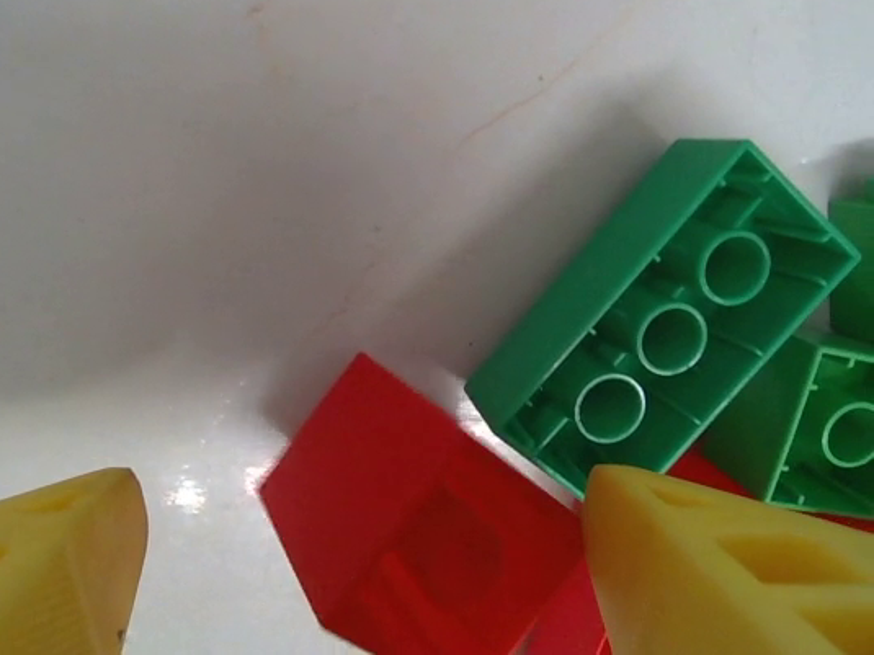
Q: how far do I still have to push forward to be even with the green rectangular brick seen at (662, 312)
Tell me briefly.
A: Looks like 2.8 cm.
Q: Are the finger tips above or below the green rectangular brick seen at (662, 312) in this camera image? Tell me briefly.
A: In the camera image, the finger tips are below the green rectangular brick seen at (662, 312).
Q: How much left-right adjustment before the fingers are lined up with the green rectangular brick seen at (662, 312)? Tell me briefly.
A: 5.3 cm right, approximately.
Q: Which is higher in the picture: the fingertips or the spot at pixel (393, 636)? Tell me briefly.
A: In the picture, the fingertips appear higher than the spot at pixel (393, 636).
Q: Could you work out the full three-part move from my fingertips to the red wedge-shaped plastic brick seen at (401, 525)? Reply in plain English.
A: 0.6 cm right, 0.5 cm down and 0.0 cm back, relative to the hand.
